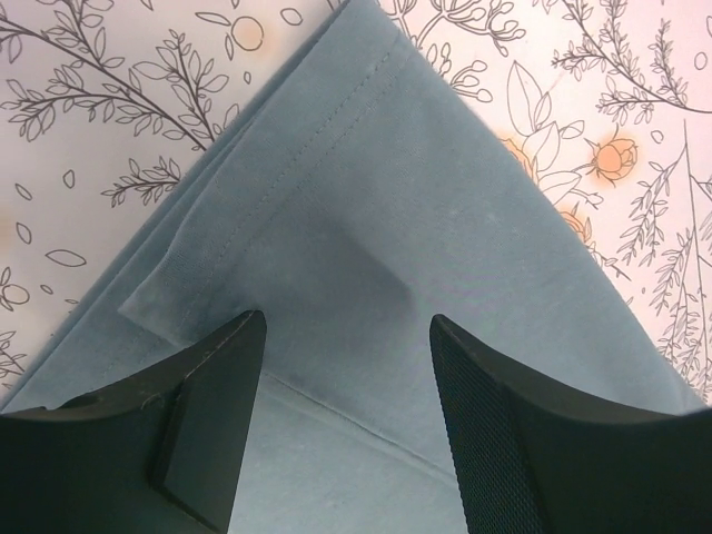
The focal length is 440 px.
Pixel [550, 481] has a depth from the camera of 0.060 m.
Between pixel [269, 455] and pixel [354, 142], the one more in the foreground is pixel [354, 142].
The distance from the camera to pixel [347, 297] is 0.157 m.
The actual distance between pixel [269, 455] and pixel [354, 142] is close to 0.123 m.
